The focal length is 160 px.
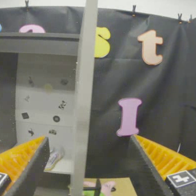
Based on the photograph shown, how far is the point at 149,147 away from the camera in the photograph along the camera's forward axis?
131mm

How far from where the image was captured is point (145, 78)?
1035 millimetres

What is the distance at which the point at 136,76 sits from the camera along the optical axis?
1023 millimetres

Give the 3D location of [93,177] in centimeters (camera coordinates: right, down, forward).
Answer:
(-2.3, 73.0, 112.8)

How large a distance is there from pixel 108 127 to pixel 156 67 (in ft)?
1.84

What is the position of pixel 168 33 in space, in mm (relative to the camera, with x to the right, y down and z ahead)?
(519, -508, 990)

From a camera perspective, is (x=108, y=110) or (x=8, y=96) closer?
(x=8, y=96)

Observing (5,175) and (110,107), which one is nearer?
(5,175)

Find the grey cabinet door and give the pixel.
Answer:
(83, 103)

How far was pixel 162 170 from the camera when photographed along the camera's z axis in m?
0.10

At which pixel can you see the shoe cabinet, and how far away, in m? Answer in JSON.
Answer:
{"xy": [3, 93], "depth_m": 0.668}

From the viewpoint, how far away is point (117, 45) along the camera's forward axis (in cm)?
98.8

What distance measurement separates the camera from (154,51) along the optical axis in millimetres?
999

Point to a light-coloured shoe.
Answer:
(54, 158)

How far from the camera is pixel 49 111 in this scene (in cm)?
82.9

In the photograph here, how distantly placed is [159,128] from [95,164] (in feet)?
1.79

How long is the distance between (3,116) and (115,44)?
824 mm

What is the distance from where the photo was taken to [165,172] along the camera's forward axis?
0.307 feet

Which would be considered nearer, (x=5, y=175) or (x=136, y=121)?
(x=5, y=175)

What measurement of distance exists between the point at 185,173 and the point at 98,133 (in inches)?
39.44
